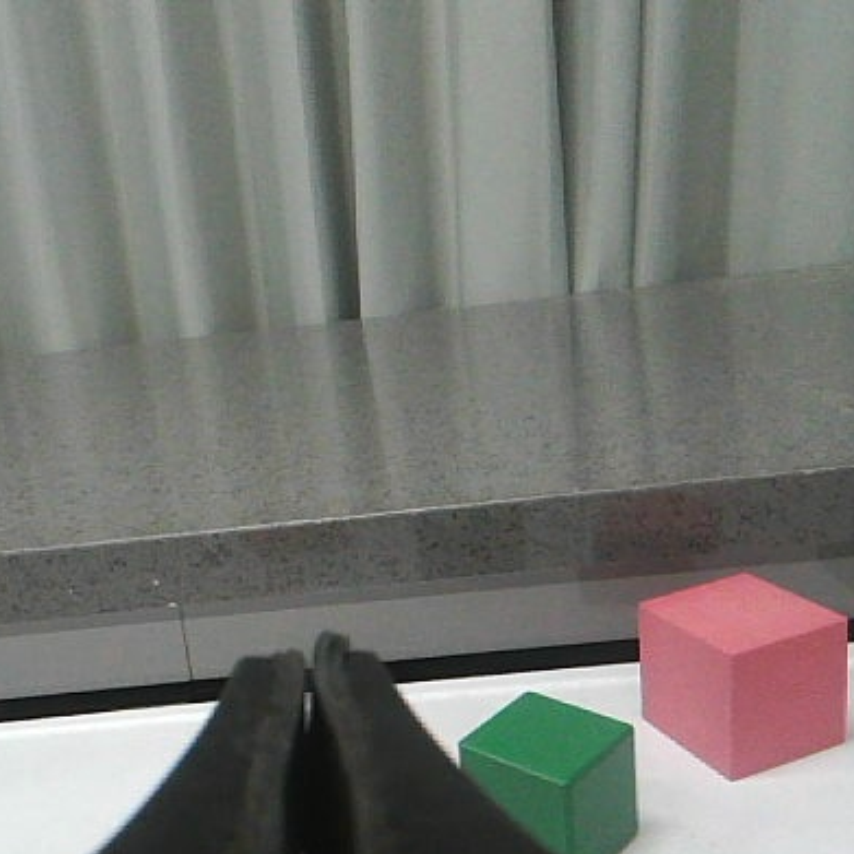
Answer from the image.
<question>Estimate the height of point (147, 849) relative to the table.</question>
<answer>It's 24.0 cm up.</answer>
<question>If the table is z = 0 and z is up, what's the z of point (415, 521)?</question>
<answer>It's 9.1 cm up.</answer>
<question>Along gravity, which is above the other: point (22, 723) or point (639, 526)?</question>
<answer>Point (639, 526) is higher.</answer>
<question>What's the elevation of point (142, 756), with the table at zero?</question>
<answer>Its height is 0.0 cm.</answer>
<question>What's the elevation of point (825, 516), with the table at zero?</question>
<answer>It's 7.2 cm up.</answer>
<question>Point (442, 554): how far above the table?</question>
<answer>It's 7.2 cm up.</answer>
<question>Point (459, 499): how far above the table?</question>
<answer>Its height is 9.8 cm.</answer>
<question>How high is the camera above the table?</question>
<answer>The camera is at 28.8 cm.</answer>
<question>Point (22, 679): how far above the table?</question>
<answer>It's 2.0 cm up.</answer>
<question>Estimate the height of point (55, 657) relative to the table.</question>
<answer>Its height is 3.1 cm.</answer>
